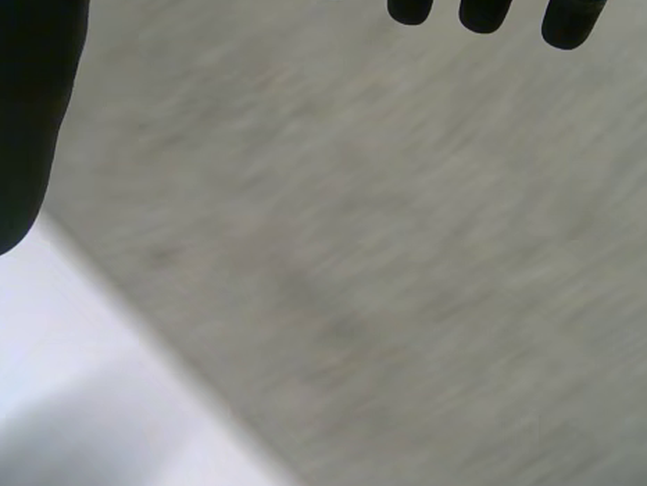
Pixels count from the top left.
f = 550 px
<question>Work out how far point (25,243) is from the camera's viewpoint. No need to be exact.</question>
<answer>53 centimeters</answer>
<question>Please report the distance between the lens and point (272,335). No need to be exact.</question>
<answer>58 centimeters</answer>
<question>Depth estimate for point (554,299), please. No need to be exact.</question>
<answer>54 centimeters</answer>
<question>Calculate the distance from point (410,390) to point (438,47). No need to be exact.</question>
<answer>34 centimeters</answer>
<question>How far is point (410,390) from me, looking through this camera? No need to be exact.</question>
<answer>57 centimeters</answer>
